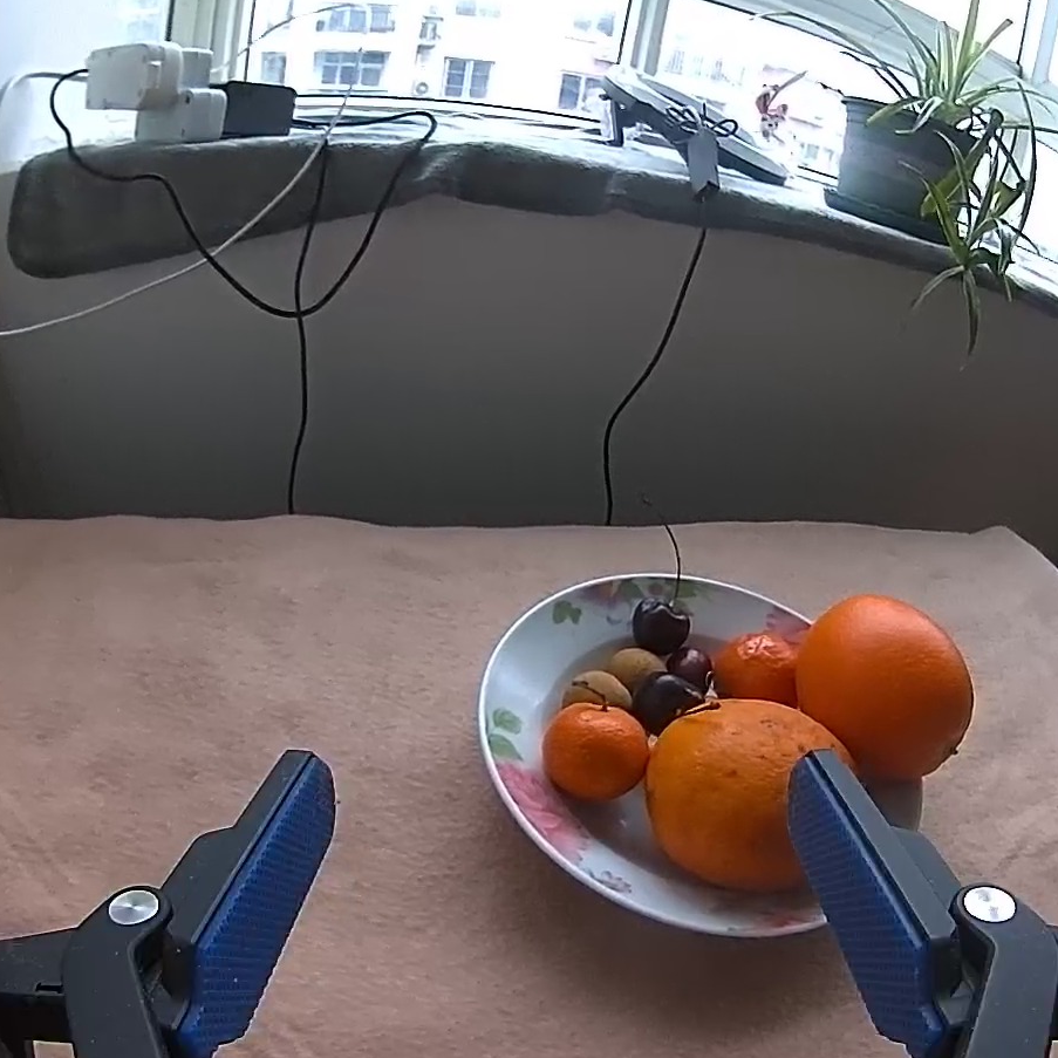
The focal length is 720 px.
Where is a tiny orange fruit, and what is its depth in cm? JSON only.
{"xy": [591, 743], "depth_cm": 23.3}
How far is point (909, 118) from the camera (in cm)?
47.2
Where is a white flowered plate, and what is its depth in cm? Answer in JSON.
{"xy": [572, 632], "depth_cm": 30.2}
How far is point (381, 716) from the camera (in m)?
0.278
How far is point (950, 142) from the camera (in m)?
0.409
